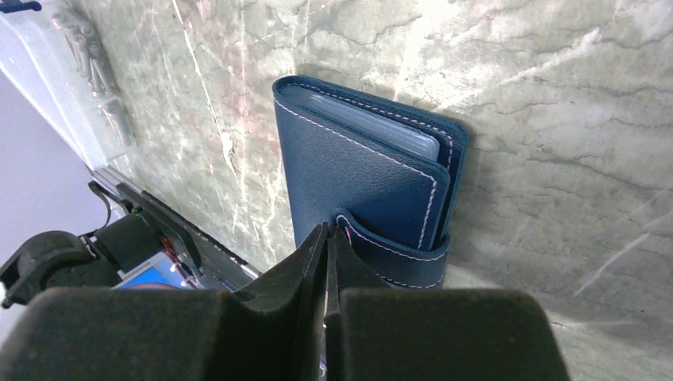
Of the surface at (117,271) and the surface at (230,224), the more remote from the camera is the surface at (117,271).
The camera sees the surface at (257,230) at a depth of 250 mm.
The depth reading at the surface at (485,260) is 122 mm.
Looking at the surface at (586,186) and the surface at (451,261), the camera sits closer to the surface at (586,186).
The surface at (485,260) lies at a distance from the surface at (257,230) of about 171 mm.
